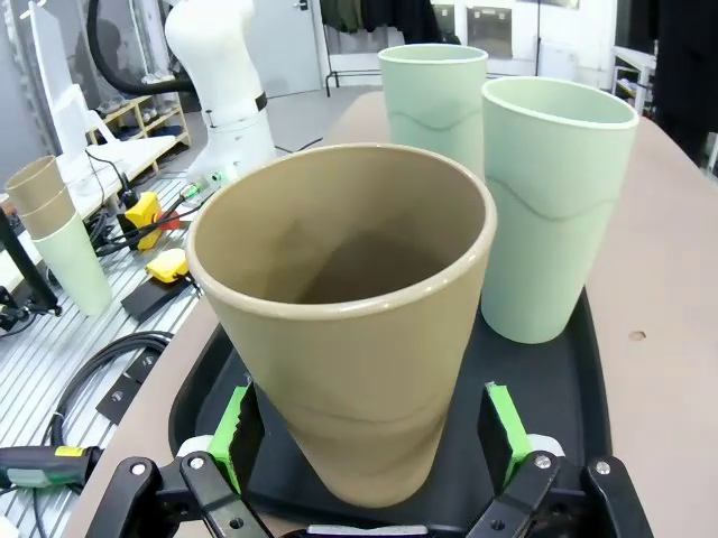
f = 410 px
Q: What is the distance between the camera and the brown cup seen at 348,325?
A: 7.9 centimeters.
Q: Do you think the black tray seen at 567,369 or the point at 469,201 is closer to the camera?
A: The point at 469,201.
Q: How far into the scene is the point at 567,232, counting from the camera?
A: 19.0 centimeters.
